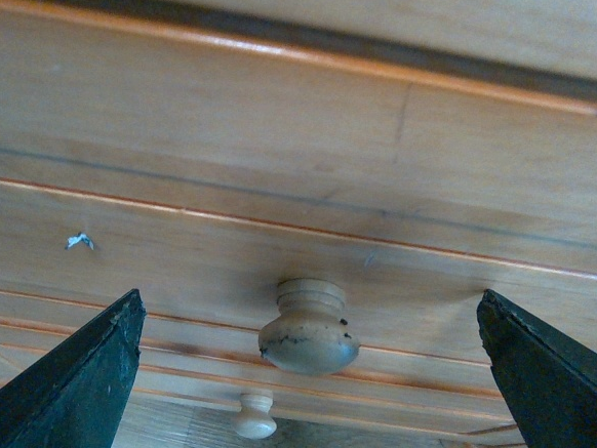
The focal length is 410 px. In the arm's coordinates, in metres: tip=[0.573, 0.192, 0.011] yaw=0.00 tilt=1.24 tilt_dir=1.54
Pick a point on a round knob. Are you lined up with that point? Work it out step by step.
Round knob: pixel (310, 328)
Going straight down, the gripper lands at: (302, 298)
Error right in the image ≈ 0.001 m
Error up in the image ≈ -0.009 m
Image right, in the arm's axes = (cos(yaw), sin(yaw)) = (cos(0.00), sin(0.00)) = (1.000, 0.000)
Image up, in the arm's axes = (-sin(yaw), cos(yaw)) = (0.000, 1.000)
Move = error right × image right + error up × image up = 0.001 × (1.000, 0.000) + (-0.009) × (0.000, 1.000) = (0.001, -0.009) m
Target = tip + move = (0.573, 0.192) + (0.001, -0.009) = (0.574, 0.183) m
Distance to move = √(0.001² + (-0.009)²) = 0.009 m
Lined up (within 0.02 m)? 0.009 < 0.02, so yes
